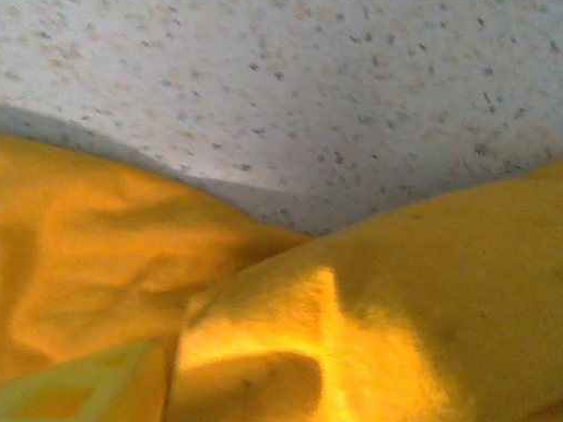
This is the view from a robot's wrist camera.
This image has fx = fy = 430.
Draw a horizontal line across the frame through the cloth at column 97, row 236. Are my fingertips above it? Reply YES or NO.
NO
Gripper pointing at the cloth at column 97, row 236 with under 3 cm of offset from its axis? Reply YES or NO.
NO
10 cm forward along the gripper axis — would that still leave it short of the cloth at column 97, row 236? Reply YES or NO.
NO
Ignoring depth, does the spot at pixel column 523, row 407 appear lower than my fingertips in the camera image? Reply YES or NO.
YES
